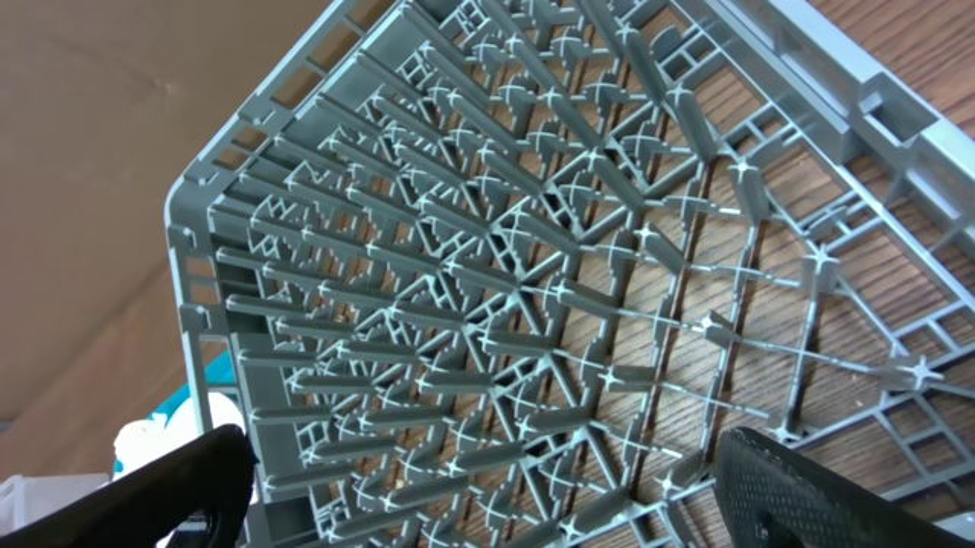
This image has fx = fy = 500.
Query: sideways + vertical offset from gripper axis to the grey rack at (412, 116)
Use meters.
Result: 0.06 metres to the left, 0.02 metres up
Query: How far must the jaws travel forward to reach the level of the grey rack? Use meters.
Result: ~0.36 metres
